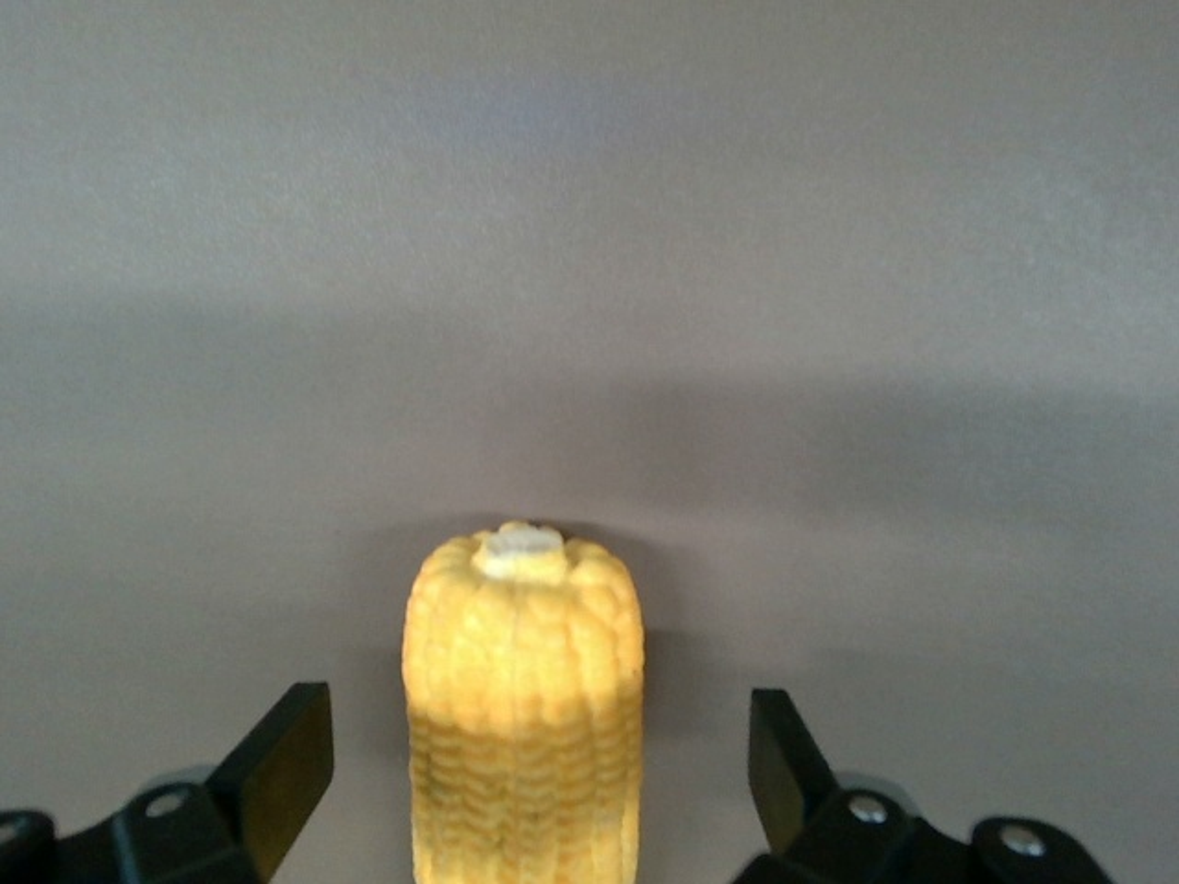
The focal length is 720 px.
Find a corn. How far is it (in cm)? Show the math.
Pixel: (522, 652)
Opposite edges: (408, 703), (640, 703)
Size in pixels = 640 - 408 = 232 px
Real size ~ 4.6 cm
Depth = focal length * real size / size in pixels = 720 * 4.6 / 232 = 14.3 cm
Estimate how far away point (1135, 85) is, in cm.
14.7
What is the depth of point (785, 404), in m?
0.163
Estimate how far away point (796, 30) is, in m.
0.148
